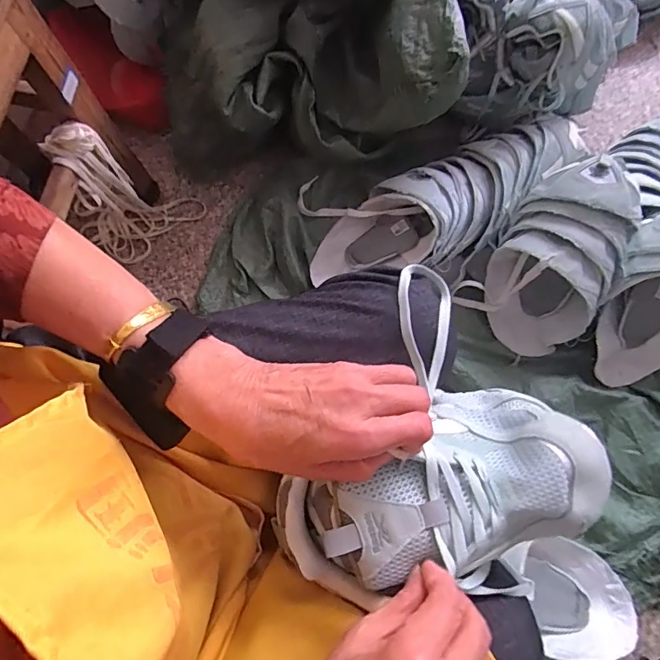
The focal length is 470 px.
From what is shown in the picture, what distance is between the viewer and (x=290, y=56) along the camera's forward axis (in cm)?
70.7

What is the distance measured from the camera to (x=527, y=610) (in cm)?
34.6

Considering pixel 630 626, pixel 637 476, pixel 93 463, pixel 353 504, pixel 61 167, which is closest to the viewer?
pixel 93 463

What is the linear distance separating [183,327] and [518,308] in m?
0.660

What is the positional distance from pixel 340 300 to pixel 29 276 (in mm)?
210

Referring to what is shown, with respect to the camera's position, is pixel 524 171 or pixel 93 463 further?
pixel 524 171

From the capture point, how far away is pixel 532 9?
2.144 ft

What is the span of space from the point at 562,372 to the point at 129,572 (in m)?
0.757

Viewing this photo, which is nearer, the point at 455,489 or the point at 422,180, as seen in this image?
the point at 455,489

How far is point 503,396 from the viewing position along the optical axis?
44.0 centimetres

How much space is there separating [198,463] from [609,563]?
2.301 feet

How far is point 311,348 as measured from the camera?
35.9cm

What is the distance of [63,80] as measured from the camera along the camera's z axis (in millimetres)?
576

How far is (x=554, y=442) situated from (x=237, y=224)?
0.686 m

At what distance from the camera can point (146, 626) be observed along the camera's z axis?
0.205m

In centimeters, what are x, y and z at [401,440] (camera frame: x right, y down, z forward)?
(4.2, 6.6, 28.2)

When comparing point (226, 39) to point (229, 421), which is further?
point (226, 39)

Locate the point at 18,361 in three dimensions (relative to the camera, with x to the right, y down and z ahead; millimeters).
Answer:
(-216, 22, 329)

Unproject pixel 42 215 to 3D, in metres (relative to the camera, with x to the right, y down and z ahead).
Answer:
(-0.171, -0.068, 0.282)

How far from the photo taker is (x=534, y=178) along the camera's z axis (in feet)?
2.453

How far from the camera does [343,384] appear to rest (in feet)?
0.933

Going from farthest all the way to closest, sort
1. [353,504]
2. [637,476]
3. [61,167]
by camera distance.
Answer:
[637,476], [61,167], [353,504]

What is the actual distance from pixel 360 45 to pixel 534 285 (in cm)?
47.0
